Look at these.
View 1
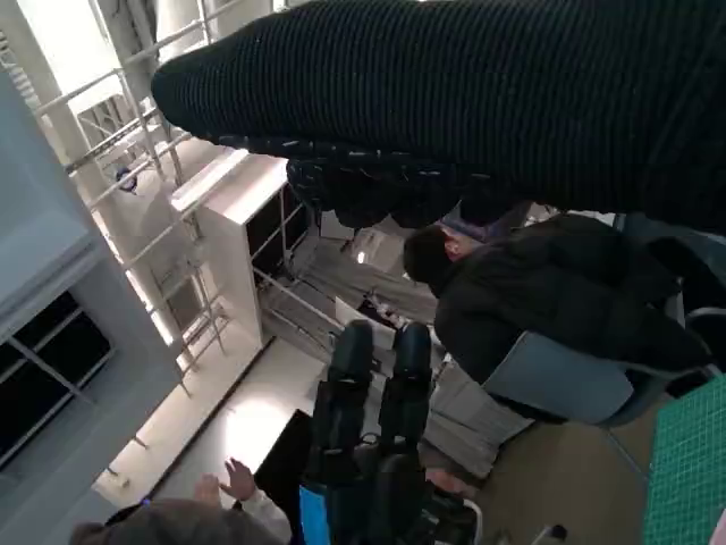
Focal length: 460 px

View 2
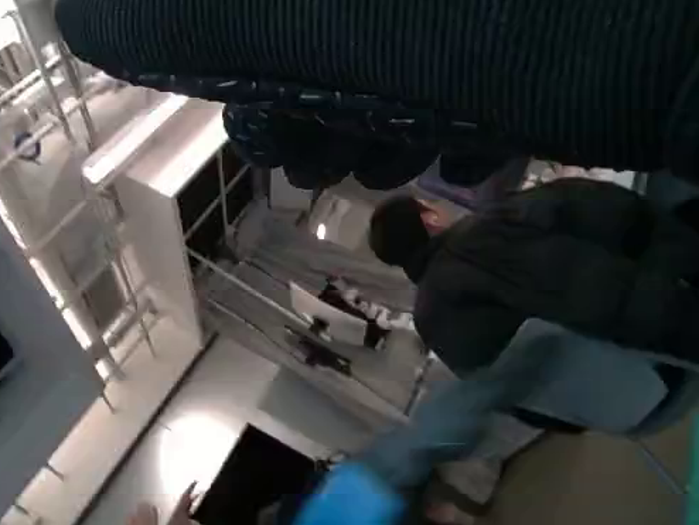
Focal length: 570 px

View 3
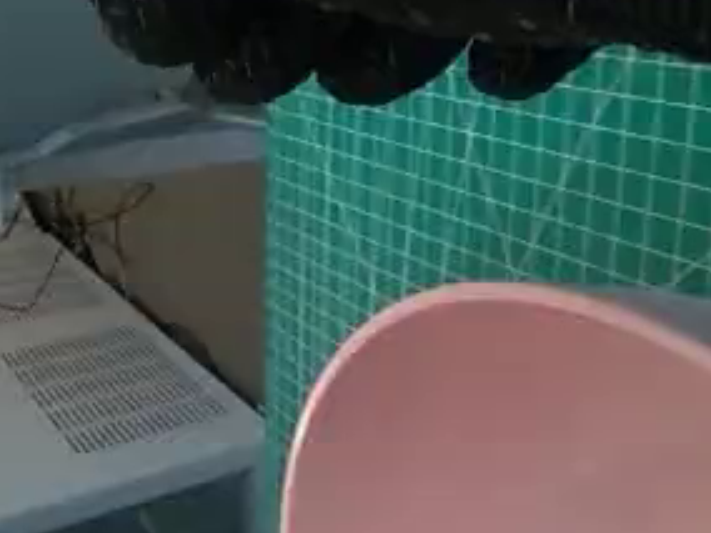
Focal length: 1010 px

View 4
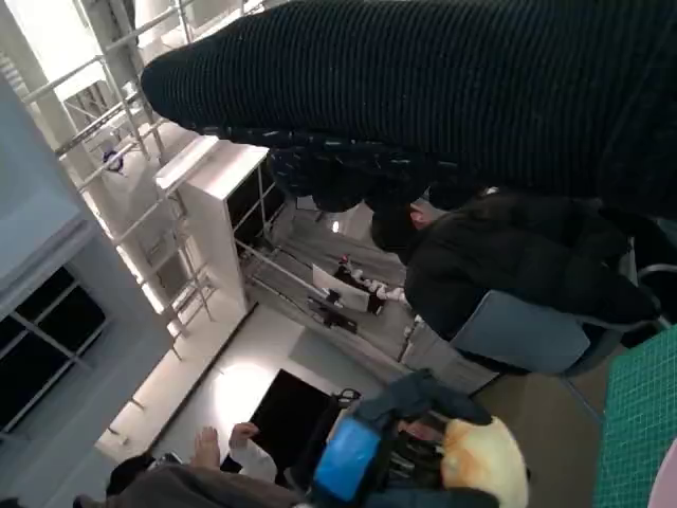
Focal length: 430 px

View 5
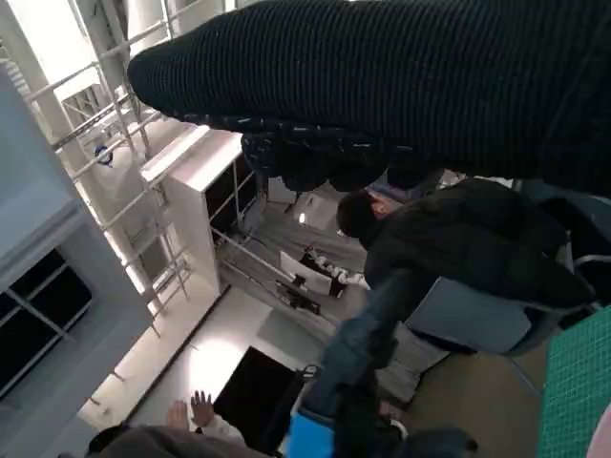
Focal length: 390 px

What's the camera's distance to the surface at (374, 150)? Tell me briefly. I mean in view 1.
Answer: Depth: 3.4 in.
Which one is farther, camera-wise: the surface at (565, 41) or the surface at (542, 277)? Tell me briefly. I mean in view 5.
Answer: The surface at (542, 277) is deeper.
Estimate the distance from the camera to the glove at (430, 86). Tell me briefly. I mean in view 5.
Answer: Depth: 2.7 in.
